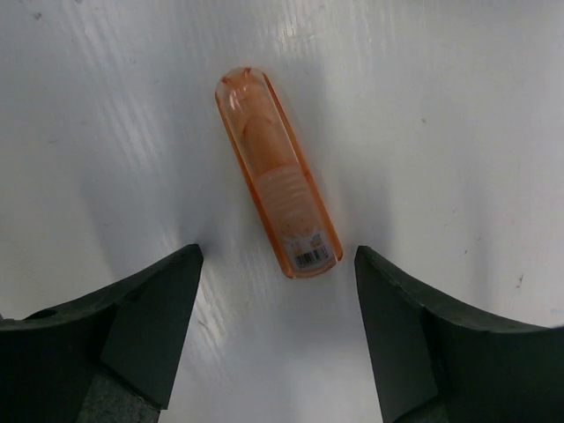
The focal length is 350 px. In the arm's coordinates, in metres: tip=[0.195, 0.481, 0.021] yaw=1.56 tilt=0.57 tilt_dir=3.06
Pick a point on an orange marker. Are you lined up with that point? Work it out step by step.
Orange marker: at (298, 226)
Going straight down, the gripper lands at: (276, 253)
Offset right in the picture ≈ 0.009 m
Offset up in the picture ≈ 0.016 m
Picture right, in the arm's axes = (cos(yaw), sin(yaw)) = (cos(1.56), sin(1.56)) = (0.011, 1.000)
Picture up, in the arm's axes = (-sin(yaw), cos(yaw)) = (-1.000, 0.011)
Move = offset right · picture right + offset up · picture up = 0.009 · (0.011, 1.000) + 0.016 · (-1.000, 0.011) = (-0.016, 0.009) m
Goal = tip + move = (0.195, 0.481) + (-0.016, 0.009) = (0.179, 0.490) m
Length of the move = √((-0.016)² + 0.009²) = 0.018 m
Lined up (within 0.02 m)? 0.018 < 0.02, so yes
